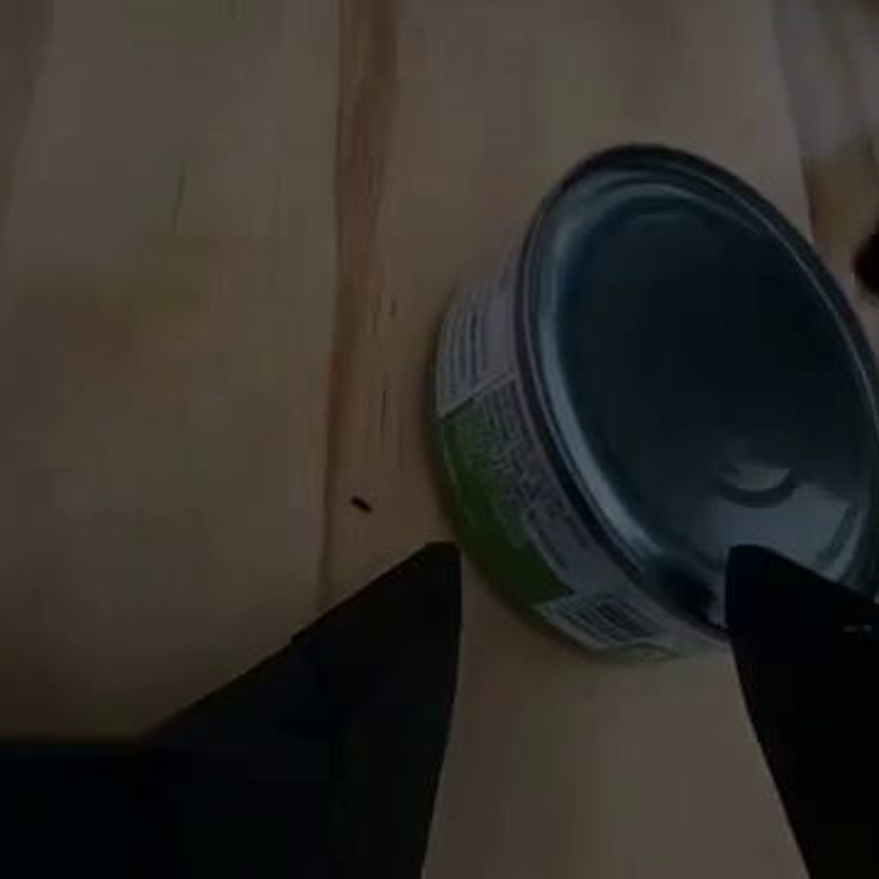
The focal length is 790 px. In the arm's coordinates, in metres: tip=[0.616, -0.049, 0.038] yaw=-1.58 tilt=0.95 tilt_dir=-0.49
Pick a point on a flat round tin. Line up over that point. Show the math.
Flat round tin: pixel (682, 404)
Spot straight below the gripper: (601, 584)
Error right in the image ~ 0.010 m
Error up in the image ~ 0.027 m
Image right, in the arm's axes = (cos(yaw), sin(yaw)) = (cos(-1.58), sin(-1.58)) = (-0.009, -1.000)
Image up, in the arm's axes = (-sin(yaw), cos(yaw)) = (1.000, -0.009)
Move = error right * image right + error up * image up = 0.010 * (-0.009, -1.000) + 0.027 * (1.000, -0.009) = (0.027, -0.010) m
Goal = tip + move = (0.616, -0.049) + (0.027, -0.010) = (0.643, -0.059) m
Length of the move = sqrt(0.027**2 + (-0.010)**2) = 0.029 m
Lined up before the move (within 0.02 m)? 0.029 >= 0.02, so no
